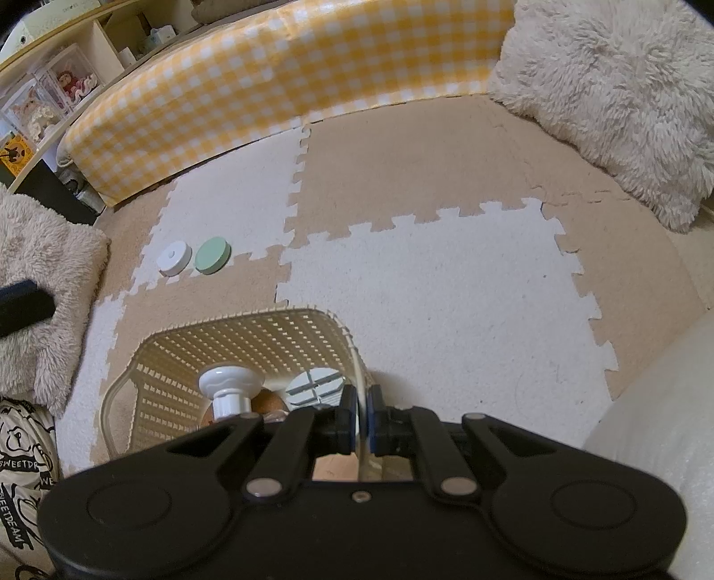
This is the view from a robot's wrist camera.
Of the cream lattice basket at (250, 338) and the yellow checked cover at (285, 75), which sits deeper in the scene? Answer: The yellow checked cover is more distant.
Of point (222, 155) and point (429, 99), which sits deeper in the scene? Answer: Point (222, 155) is more distant.
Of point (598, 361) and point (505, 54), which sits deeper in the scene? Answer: Point (505, 54) is more distant.
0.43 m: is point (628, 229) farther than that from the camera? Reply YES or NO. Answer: NO.
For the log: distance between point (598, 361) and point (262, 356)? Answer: I'd say 0.267 m.
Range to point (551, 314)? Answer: I'd estimate 0.249 m.
